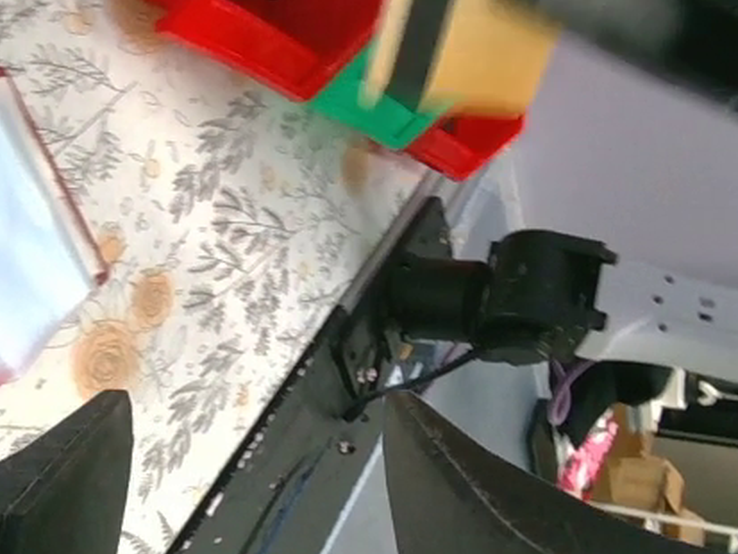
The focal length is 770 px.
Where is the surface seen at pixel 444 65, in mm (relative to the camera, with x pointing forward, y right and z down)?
(199, 18, -53)

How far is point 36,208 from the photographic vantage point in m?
0.28

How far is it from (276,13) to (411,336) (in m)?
0.27

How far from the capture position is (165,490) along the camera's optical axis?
1.269 feet

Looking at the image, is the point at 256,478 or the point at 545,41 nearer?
the point at 545,41

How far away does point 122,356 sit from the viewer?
356mm

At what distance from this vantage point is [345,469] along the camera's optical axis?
547 mm

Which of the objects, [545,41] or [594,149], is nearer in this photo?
[545,41]

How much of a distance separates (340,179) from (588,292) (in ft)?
0.59

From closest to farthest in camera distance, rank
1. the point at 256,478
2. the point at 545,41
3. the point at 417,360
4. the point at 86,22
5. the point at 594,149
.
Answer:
the point at 545,41 < the point at 86,22 < the point at 256,478 < the point at 417,360 < the point at 594,149

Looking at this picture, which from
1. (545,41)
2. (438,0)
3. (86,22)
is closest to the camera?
(438,0)

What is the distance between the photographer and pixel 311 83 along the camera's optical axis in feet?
1.39

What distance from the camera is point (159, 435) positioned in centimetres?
38.2

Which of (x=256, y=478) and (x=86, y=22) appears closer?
(x=86, y=22)

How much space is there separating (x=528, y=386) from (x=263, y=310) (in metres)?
0.56

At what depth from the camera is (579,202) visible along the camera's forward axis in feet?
2.82

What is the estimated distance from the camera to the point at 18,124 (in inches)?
10.84

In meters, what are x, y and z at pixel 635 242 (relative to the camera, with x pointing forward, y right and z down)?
(0.863, 0.280, -0.036)

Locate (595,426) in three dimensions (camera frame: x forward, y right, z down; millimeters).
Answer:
(1077, 302, 203)

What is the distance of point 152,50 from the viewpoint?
368 mm

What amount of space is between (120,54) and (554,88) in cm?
53.6

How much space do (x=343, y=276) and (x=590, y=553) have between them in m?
0.48

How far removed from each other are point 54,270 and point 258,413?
0.19 meters
